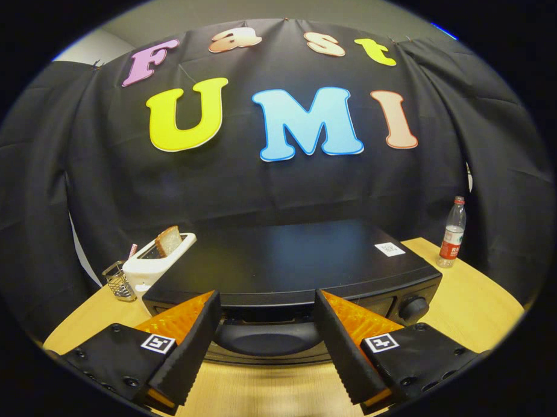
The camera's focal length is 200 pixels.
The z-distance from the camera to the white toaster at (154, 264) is 28.0 cm.
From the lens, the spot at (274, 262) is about 22.4 cm away.
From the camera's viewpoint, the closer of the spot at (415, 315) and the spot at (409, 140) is the spot at (415, 315).
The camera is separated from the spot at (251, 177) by 59.8 cm.
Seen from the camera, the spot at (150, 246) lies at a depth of 36.1 cm.
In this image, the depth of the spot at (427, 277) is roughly 15.0 cm.
